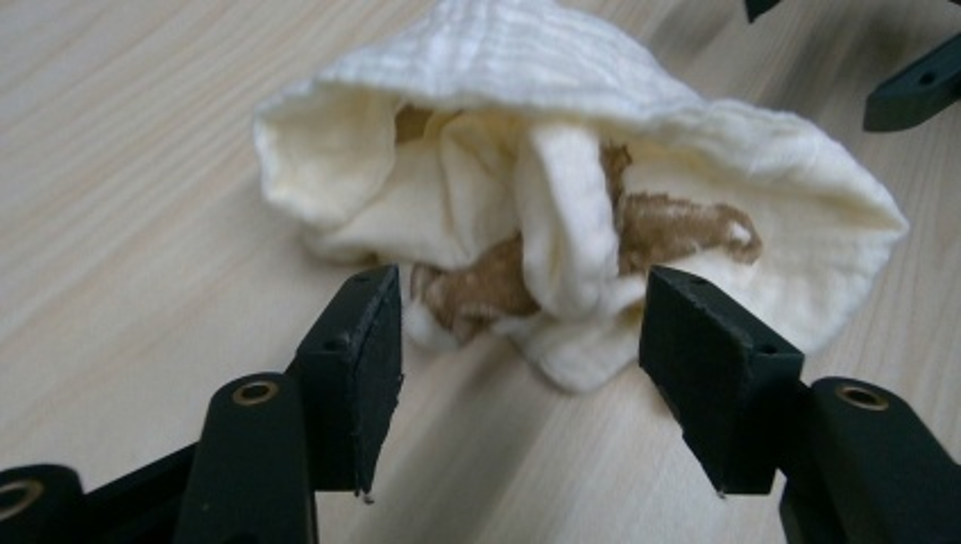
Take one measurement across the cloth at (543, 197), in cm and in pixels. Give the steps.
Actual span ≈ 14.3 cm
Edge pixels: (309, 81), (829, 338)
Span in pixels = √((829 - 309)² + (338 - 81)²) = 580 px
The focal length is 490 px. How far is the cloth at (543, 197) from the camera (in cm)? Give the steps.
Depth = focal length × actual span / span in pixels = 490 × 14.3 / 580 = 12.1 cm
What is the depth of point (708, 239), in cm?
11.5
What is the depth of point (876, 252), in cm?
12.2
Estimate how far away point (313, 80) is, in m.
0.12
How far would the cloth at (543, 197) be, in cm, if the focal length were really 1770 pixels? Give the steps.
Depth = focal length × actual span / span in pixels = 1770 × 14.3 / 580 = 43.6 cm
